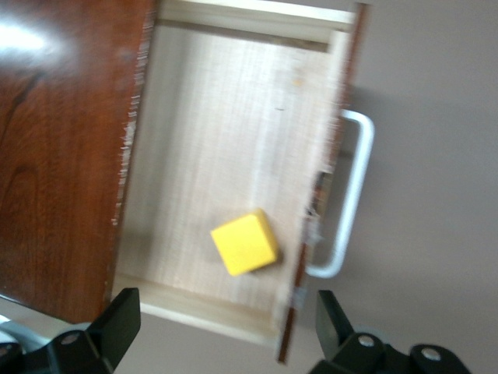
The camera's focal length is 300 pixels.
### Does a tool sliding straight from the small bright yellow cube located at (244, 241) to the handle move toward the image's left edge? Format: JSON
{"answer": "no"}

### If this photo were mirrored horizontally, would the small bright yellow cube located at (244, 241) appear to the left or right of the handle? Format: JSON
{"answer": "right"}

